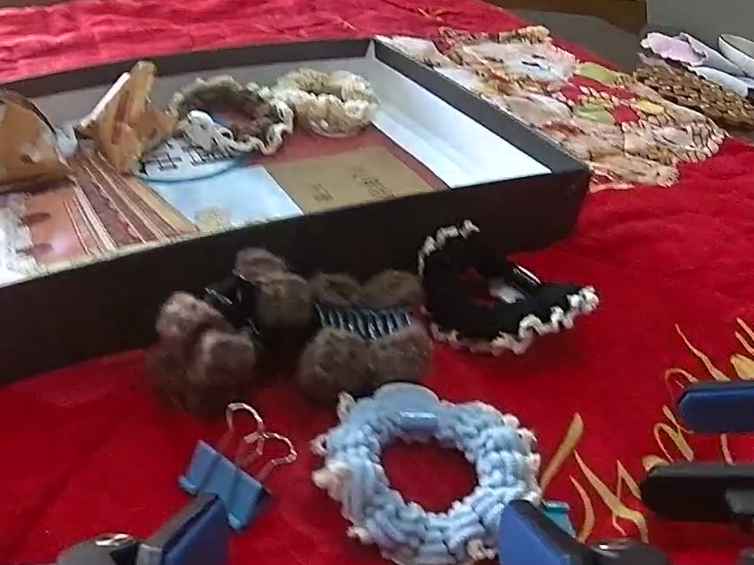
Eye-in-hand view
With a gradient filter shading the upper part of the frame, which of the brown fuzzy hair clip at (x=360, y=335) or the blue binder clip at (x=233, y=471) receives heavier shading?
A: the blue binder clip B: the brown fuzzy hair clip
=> B
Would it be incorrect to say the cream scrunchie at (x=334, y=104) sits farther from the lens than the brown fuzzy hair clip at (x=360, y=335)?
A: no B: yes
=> A
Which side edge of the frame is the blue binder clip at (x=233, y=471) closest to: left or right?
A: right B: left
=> B
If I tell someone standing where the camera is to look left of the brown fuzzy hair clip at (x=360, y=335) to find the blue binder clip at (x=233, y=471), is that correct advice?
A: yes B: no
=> A
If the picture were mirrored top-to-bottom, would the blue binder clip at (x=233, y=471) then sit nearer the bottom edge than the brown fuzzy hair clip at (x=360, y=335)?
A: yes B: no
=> B
